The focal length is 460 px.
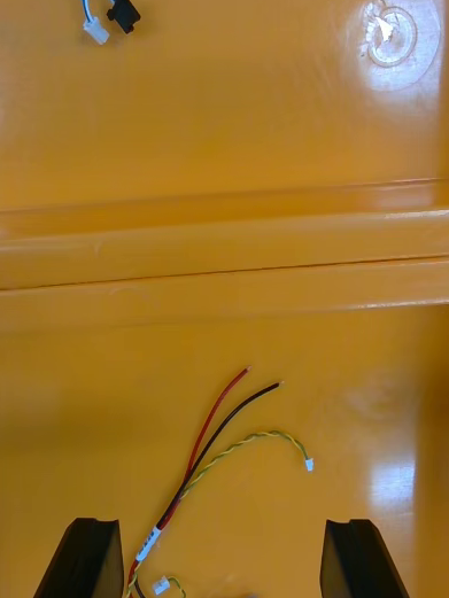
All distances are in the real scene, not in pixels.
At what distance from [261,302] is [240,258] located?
0.016m

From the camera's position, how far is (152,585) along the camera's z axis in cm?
24.8

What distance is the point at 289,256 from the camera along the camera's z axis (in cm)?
14.1

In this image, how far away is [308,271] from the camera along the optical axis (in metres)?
0.142

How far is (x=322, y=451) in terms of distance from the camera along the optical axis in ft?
0.755

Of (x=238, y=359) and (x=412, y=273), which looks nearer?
(x=412, y=273)

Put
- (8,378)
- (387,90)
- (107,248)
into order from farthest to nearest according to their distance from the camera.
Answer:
(8,378) > (387,90) > (107,248)

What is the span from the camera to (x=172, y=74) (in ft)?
0.603

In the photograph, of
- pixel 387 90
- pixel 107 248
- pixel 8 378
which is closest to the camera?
pixel 107 248

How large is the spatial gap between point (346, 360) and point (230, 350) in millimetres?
56

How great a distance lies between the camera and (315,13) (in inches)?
7.08

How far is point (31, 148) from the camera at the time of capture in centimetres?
18.9

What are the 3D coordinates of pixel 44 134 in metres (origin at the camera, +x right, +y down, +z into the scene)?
(-0.074, -0.068, 0.188)

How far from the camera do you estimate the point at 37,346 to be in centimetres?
21.0

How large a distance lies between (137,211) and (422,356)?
149 mm

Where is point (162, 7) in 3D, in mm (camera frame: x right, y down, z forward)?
(-24, -113, 178)

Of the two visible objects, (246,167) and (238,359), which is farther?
(238,359)

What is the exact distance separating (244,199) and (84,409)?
12.5cm

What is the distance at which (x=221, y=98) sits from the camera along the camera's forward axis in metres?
0.187

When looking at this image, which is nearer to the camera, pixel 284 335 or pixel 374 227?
pixel 374 227

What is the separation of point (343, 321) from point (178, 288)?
0.101 m

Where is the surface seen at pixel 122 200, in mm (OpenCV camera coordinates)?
(-44, -42, 196)

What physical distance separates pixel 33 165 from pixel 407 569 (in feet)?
0.944
